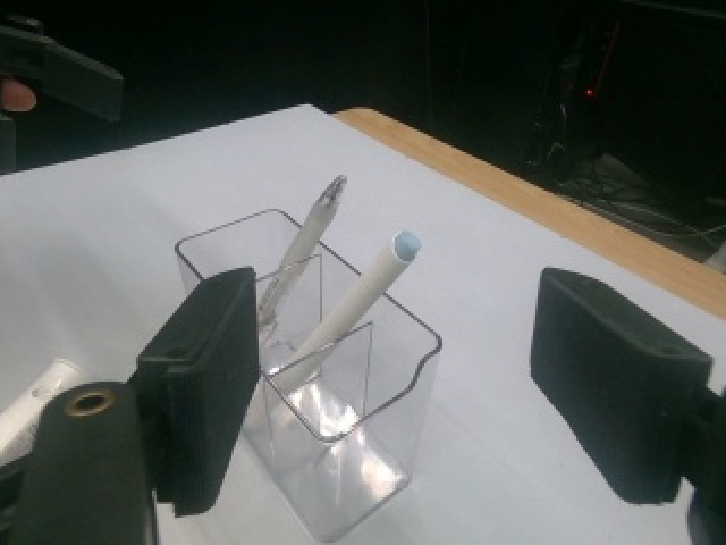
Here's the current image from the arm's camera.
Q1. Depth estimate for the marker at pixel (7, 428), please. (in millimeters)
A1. 241

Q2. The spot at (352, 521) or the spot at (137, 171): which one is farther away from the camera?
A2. spot at (137, 171)

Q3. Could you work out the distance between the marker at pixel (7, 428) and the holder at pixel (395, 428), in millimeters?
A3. 198

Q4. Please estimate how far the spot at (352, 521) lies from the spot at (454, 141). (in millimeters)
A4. 1584

